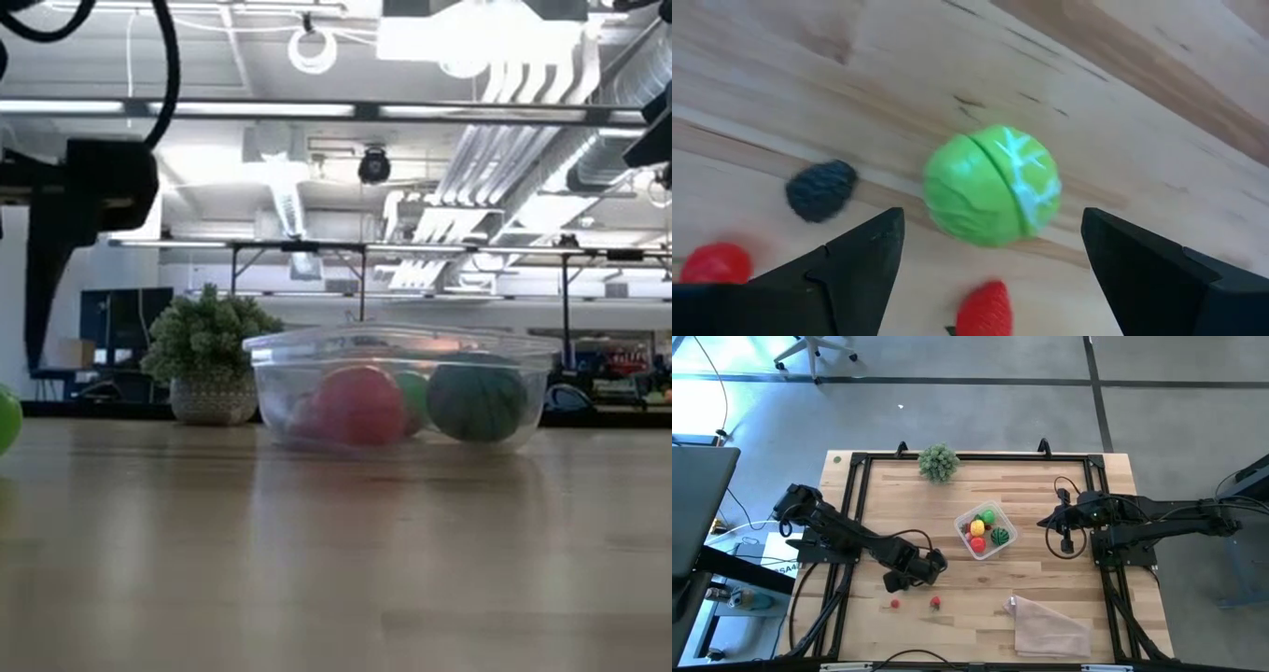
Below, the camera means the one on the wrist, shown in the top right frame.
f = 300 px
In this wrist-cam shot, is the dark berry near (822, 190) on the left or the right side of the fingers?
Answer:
left
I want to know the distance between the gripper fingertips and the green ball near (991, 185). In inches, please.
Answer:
0.7 inches
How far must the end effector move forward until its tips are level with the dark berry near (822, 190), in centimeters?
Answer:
1.0 centimeters
